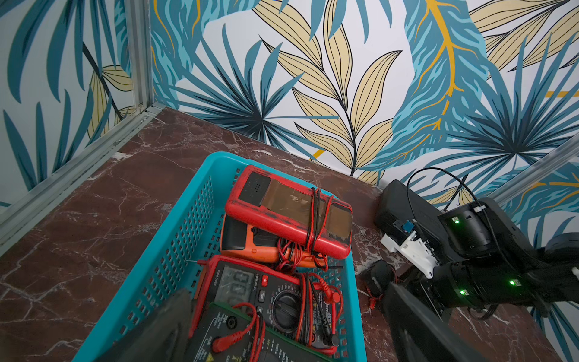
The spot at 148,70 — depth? around 51.2 centimetres
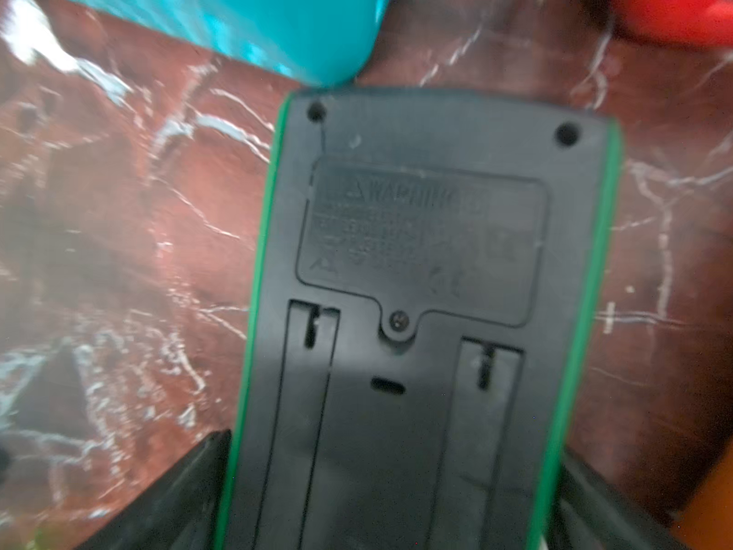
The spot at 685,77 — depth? around 8.6 centimetres
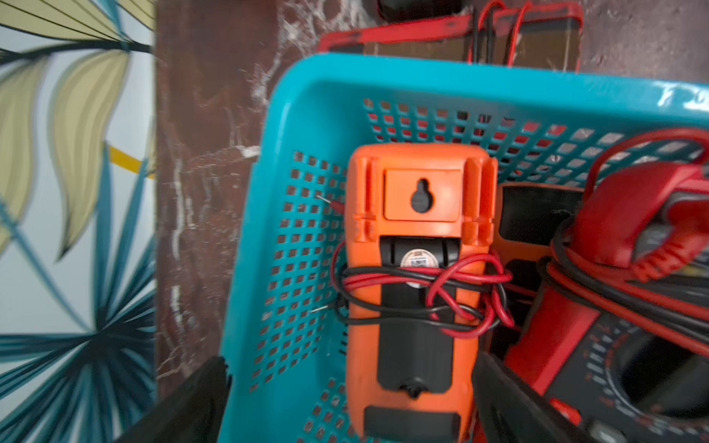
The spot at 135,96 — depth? around 34.0 centimetres
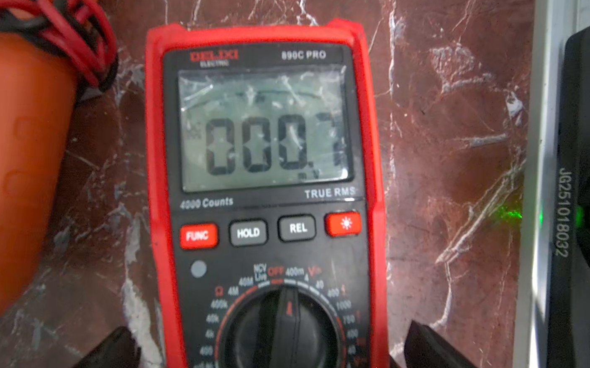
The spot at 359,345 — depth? around 8.9 centimetres
